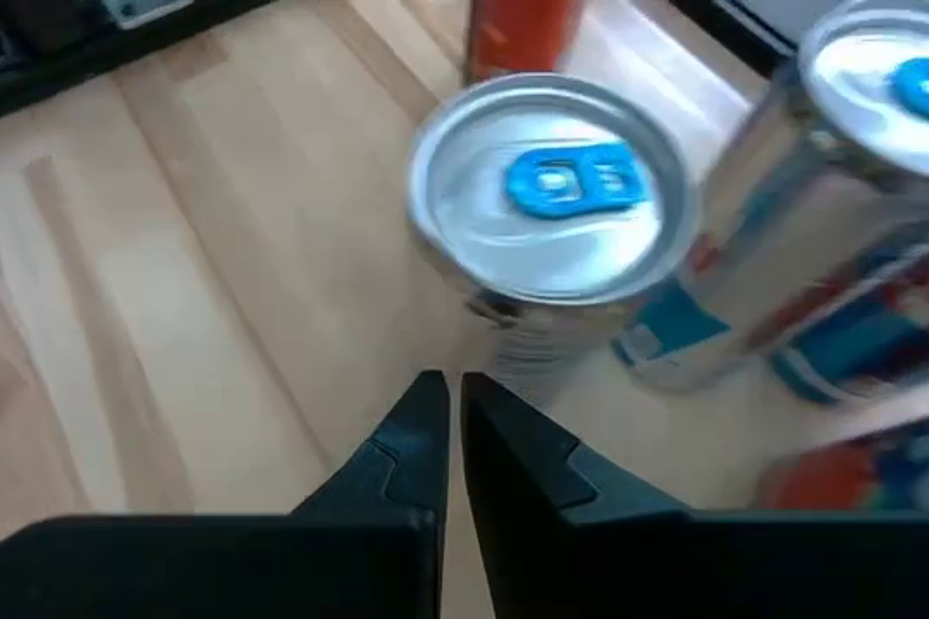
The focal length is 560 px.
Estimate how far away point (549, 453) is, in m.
0.071
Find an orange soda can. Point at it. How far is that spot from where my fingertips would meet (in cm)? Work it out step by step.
Where the fingertips would meet: pixel (465, 400), depth: about 10.9 cm
Orange soda can: pixel (520, 28), depth: about 29.9 cm
Ahead = object depth - fingertip depth = 29.9 - 10.9 = 19.0 cm
Right of the fingertips: about 4.8 cm
Down from the fingertips: about -16.7 cm
Total distance = sqrt(ahead^2 + right^2 + down^2) = sqrt(19.0^2 + 4.8^2 + (-16.7)^2) = 25.7 cm
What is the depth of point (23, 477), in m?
0.255
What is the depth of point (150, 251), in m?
0.304
